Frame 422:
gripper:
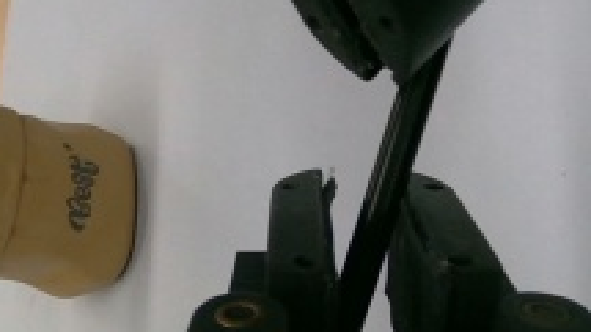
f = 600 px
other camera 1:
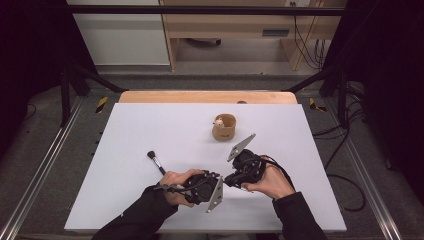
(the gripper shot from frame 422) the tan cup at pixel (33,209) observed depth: 24.7 cm
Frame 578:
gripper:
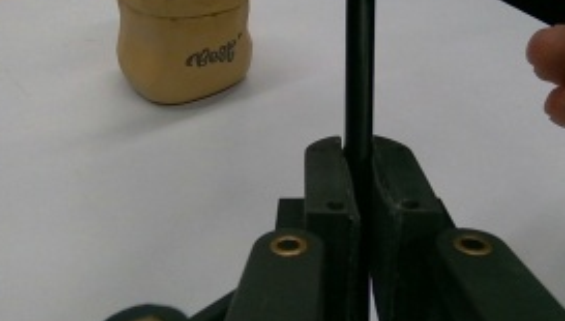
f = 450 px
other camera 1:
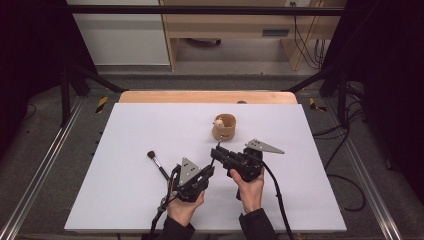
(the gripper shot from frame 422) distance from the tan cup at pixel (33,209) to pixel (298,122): 11.7 cm
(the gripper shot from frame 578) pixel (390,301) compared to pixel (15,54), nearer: pixel (390,301)
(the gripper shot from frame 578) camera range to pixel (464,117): 30.2 cm
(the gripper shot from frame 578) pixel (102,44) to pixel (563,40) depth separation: 18.5 cm
